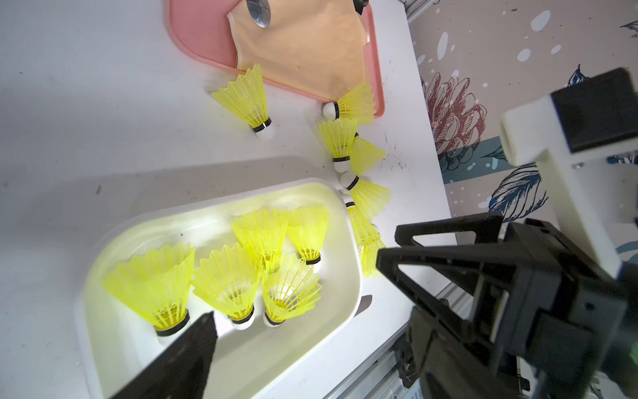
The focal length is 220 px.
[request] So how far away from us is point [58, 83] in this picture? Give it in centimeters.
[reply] 19.1 centimeters
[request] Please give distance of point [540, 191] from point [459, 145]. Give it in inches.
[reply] 8.2 inches
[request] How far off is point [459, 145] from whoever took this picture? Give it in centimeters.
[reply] 63.8 centimeters
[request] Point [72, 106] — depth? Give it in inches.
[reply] 7.6 inches
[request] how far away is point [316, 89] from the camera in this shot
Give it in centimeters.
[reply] 35.8 centimeters
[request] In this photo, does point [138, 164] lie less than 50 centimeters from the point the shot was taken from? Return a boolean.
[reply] true
